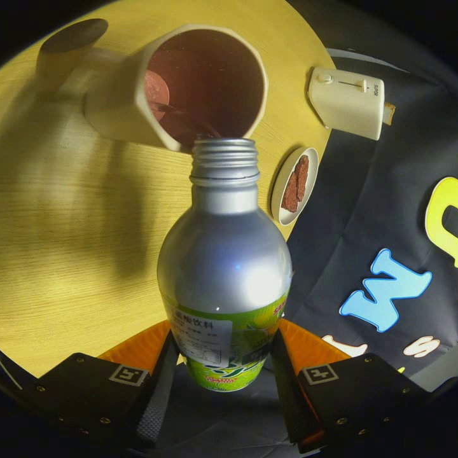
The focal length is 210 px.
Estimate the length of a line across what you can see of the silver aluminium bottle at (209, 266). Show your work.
Real size ~ 5.9 cm
Endpoints: (157, 281), (286, 246)
Apparent size = sqrt((286 - 157)**2 + (281 - 246)**2) = 134 px
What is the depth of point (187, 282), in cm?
7.8
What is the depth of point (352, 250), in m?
0.625
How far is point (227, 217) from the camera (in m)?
0.080
